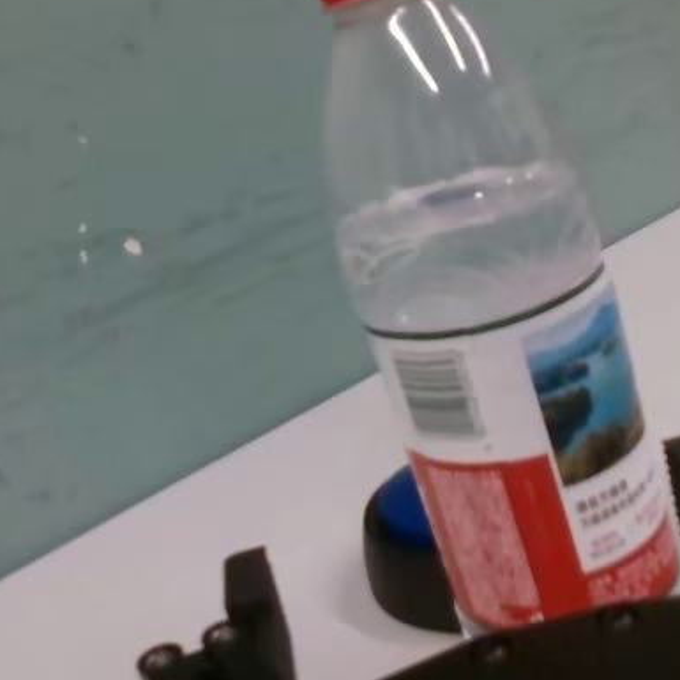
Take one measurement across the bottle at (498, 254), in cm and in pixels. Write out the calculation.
Actual span ≈ 6.3 cm
Endpoints: (354, 304), (593, 222)
Apparent span = sqrt((593 - 354)^2 + (304 - 222)^2) = 253 px
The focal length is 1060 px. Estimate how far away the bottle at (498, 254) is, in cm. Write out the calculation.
Distance from the camera = focal length * actual span / apparent span = 1060 * 6.3 / 253 = 26.4 cm
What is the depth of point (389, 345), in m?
0.275
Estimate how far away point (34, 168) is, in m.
0.508
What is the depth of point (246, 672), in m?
0.156
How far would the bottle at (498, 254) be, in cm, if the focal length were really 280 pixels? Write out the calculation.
Distance from the camera = focal length * actual span / apparent span = 280 * 6.3 / 253 = 7.0 cm
